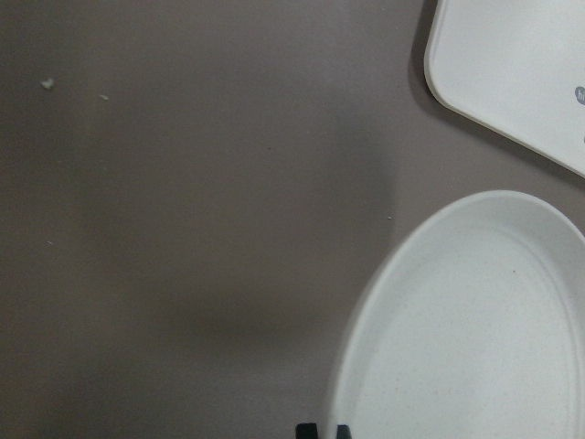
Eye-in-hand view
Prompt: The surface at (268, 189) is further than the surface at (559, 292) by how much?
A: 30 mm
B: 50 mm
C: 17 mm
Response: B

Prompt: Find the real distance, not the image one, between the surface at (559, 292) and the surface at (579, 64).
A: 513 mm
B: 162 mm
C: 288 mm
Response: C

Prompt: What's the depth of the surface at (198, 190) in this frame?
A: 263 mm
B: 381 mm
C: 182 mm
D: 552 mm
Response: A

